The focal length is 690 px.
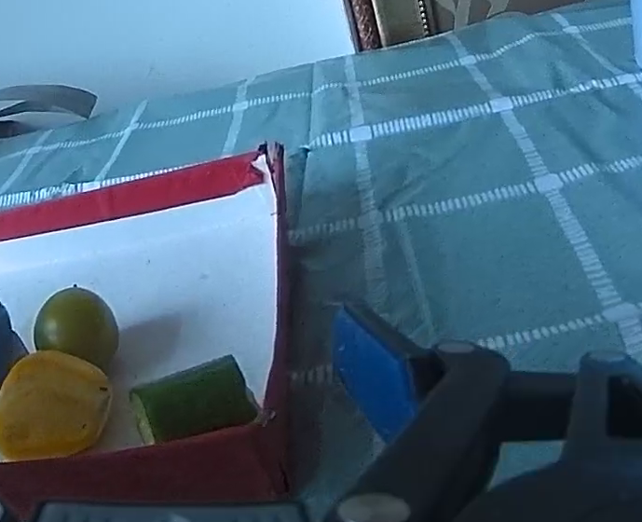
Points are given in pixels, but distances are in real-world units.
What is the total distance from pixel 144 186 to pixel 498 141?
19.6 centimetres

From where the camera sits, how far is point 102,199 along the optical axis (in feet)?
1.159

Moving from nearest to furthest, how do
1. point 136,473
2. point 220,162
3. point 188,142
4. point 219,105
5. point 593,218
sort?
point 136,473, point 593,218, point 220,162, point 188,142, point 219,105

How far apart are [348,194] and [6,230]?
189 mm

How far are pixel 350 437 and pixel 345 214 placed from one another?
0.149m

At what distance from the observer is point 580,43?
1.555 ft

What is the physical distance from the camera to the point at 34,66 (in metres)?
0.721

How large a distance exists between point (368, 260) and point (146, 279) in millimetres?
107

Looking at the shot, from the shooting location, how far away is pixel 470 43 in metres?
0.539

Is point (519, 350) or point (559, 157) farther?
point (559, 157)

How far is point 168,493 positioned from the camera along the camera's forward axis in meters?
0.191

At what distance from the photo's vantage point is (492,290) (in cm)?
27.3

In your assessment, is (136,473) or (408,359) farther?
(136,473)

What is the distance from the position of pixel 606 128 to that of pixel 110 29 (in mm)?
545

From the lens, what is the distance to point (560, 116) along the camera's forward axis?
385 millimetres

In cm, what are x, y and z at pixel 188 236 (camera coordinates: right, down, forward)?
(-6.8, -1.2, 35.2)

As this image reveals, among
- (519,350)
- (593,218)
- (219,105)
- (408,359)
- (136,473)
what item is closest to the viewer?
(408,359)

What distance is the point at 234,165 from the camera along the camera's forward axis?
1.140 feet

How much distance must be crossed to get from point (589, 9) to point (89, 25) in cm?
51.6

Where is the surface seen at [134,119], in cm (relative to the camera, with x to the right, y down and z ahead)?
(-15.4, -11.7, 55.6)

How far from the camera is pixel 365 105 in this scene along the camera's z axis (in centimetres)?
46.9

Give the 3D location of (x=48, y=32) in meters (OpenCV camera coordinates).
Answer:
(-0.299, -0.253, 0.700)

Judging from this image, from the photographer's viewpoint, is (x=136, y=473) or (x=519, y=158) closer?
(x=136, y=473)
